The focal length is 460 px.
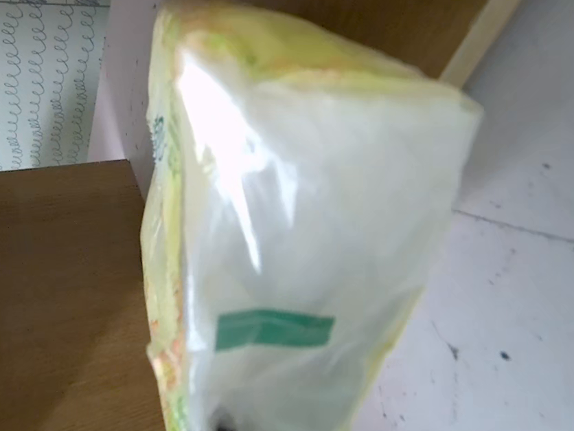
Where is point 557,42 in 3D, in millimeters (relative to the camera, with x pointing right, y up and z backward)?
(64, 40, -126)

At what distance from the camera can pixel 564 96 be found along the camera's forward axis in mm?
127

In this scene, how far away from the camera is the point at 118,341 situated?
32.7 cm

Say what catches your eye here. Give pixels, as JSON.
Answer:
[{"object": "pale green-yellow tissue box", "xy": [292, 220]}]

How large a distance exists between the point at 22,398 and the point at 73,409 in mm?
33

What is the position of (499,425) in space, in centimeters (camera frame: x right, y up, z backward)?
(6.1, -5.8, -15.4)

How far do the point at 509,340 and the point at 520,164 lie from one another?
4.7cm

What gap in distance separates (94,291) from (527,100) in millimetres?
311

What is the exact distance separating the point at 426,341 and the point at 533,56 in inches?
3.53

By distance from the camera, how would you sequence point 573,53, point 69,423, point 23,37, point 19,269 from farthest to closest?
point 23,37
point 19,269
point 69,423
point 573,53

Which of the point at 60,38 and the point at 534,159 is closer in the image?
the point at 534,159

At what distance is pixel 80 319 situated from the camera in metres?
0.324

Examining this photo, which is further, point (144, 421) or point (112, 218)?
point (112, 218)

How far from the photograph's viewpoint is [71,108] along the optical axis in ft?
1.911

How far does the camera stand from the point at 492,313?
0.151 meters

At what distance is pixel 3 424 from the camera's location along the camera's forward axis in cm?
26.5

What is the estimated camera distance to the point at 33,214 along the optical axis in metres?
0.363

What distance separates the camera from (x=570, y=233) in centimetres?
13.1
